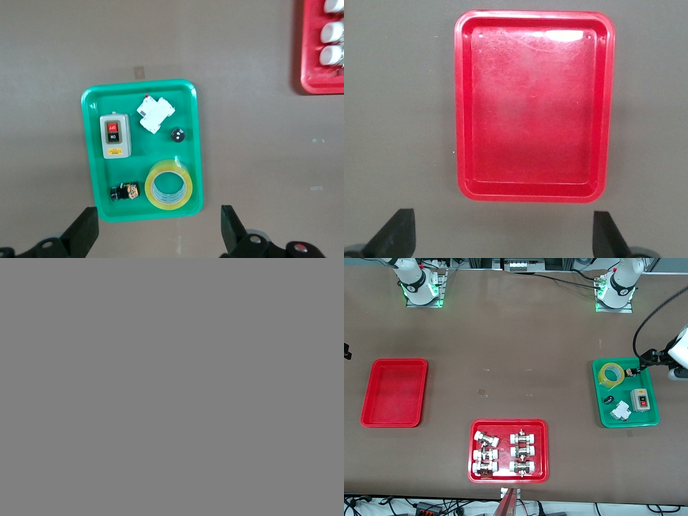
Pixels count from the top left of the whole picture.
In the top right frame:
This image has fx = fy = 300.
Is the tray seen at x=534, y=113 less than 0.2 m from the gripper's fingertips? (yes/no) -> No
